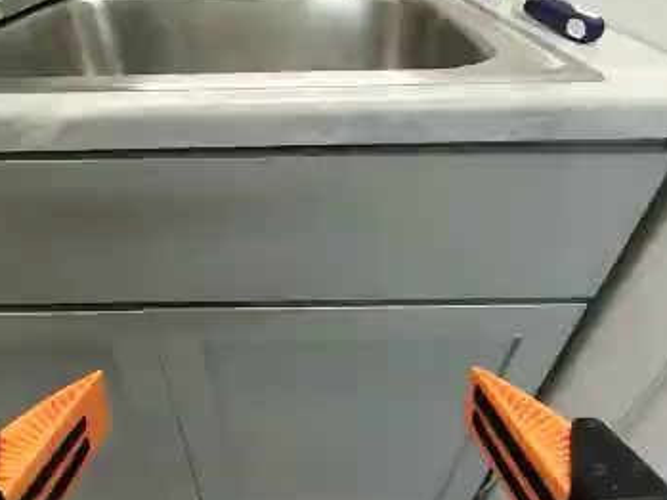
From the camera, how far is the stainless steel sink @ (x=207, y=33)? No need to be exact.
Maybe 28 in.
Which object, the surface at (x=406, y=418) or the surface at (x=597, y=239), has more distance to the camera?
The surface at (x=406, y=418) is more distant.
Distance between the stainless steel sink @ (x=207, y=33) and the surface at (x=580, y=317) please
No need to be exact.
Roughly 25 in.
If I'm looking through this camera, how far away is the dark-blue-handled brush @ (x=560, y=18)? No need to be exact.
19 in from the camera.
How far back from the lens is the surface at (x=580, y=317)? No need to be exact.
It's roughly 19 in from the lens.
